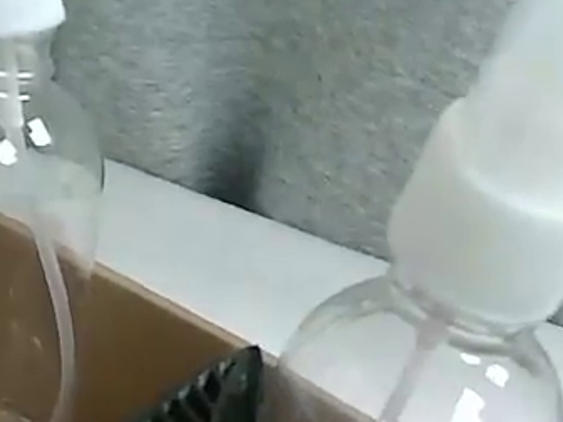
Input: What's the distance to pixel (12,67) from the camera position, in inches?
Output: 5.4 inches.
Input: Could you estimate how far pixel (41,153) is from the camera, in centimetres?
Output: 14.7 centimetres.
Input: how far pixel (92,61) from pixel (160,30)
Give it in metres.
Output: 0.038 metres.
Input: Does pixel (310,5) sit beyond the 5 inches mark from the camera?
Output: Yes.
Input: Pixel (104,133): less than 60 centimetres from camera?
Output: Yes.
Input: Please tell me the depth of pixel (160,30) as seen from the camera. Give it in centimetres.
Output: 32.5 centimetres.
